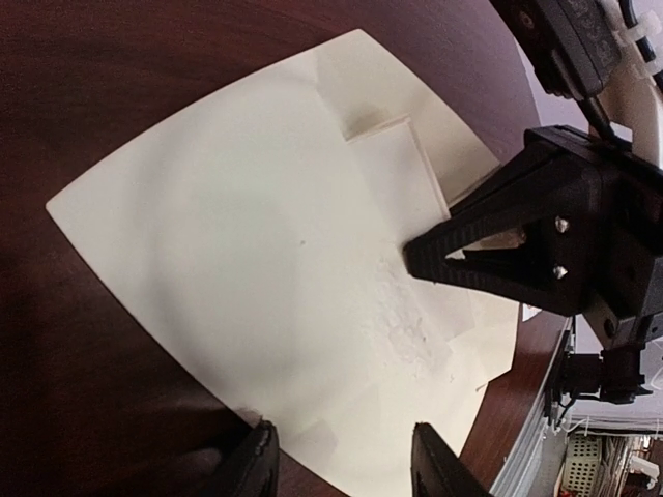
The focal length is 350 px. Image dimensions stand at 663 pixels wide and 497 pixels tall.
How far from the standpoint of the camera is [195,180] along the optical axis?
3.37 inches

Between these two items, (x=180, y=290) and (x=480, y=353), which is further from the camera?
(x=480, y=353)

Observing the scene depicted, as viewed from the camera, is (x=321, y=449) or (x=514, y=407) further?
(x=514, y=407)

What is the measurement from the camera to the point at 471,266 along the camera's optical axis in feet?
0.451

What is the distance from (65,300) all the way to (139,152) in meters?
0.040

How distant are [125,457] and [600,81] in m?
0.176

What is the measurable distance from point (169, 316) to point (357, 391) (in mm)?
74

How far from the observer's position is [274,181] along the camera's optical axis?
0.103 m

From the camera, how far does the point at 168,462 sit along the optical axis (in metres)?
0.072

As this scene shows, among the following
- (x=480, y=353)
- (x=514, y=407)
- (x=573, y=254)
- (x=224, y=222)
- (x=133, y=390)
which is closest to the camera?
(x=133, y=390)

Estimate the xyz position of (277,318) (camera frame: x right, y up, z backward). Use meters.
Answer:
(-0.019, -0.018, -0.101)

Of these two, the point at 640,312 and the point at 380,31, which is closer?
the point at 640,312

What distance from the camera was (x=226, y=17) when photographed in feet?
0.308

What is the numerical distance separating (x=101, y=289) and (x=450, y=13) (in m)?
0.335

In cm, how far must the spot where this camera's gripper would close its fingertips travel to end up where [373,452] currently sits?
4.3

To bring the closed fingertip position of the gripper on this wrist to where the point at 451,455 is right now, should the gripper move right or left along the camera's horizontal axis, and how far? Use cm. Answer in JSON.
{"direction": "right", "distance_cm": 2.5}

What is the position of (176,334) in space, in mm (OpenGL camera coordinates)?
(-41, -19, -79)

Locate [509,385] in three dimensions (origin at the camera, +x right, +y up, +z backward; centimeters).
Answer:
(14.5, -10.9, -26.3)

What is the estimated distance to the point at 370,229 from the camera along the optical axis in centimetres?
13.0

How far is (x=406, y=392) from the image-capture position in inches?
5.61

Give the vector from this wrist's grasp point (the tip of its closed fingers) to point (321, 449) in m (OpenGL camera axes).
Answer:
(-0.008, -0.013, -0.015)

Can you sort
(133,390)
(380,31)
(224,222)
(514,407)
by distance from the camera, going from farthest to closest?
(514,407) → (380,31) → (224,222) → (133,390)

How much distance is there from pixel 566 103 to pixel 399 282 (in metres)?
0.617

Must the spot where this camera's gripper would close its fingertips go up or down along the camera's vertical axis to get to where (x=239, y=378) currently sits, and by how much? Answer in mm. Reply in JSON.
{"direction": "up", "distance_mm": 20}

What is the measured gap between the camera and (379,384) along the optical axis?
5.14 inches

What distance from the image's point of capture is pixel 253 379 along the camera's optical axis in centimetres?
9.3

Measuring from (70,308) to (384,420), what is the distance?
119 millimetres
